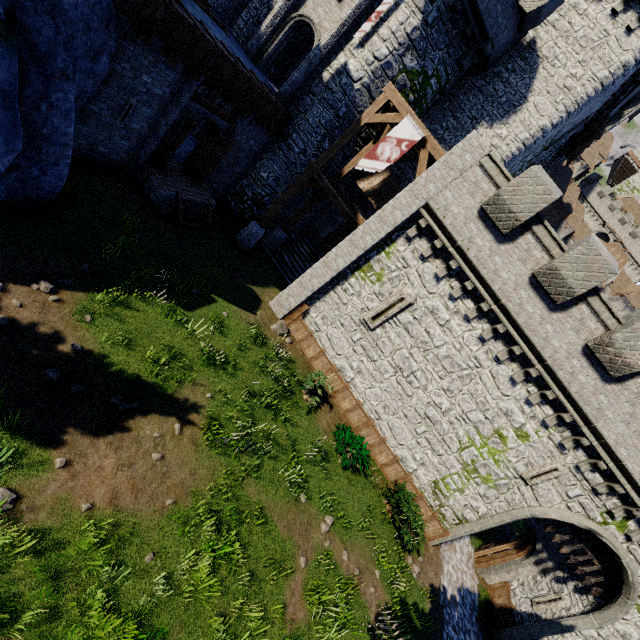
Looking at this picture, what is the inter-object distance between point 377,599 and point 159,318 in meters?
11.5

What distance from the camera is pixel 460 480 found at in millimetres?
13969

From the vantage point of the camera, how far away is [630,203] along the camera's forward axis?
195 feet

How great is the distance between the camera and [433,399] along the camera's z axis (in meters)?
13.9

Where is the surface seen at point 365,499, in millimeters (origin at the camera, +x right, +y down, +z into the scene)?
(1854, 7314, 13039)

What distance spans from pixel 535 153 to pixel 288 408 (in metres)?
20.8

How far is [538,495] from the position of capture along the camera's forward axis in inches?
508

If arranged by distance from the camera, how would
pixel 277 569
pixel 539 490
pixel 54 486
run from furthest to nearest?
pixel 539 490 > pixel 277 569 > pixel 54 486

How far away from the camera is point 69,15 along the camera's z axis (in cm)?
733

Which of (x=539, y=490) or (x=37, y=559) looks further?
(x=539, y=490)

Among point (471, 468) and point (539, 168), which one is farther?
point (471, 468)

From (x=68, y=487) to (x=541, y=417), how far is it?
48.7 feet

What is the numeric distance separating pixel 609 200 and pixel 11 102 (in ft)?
258

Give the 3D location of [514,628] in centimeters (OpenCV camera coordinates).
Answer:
(861, 1366, 1416)

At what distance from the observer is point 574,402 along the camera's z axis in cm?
1152

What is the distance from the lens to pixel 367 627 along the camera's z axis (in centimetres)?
961

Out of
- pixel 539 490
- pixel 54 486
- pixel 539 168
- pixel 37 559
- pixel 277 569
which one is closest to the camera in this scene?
pixel 37 559

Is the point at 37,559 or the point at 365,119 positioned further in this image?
the point at 365,119

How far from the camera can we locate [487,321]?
1257 centimetres

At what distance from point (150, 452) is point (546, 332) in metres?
13.1

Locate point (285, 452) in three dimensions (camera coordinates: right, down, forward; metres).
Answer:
(-1.20, 4.60, 11.11)

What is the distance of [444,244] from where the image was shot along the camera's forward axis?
40.4ft

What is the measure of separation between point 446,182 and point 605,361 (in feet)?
26.9
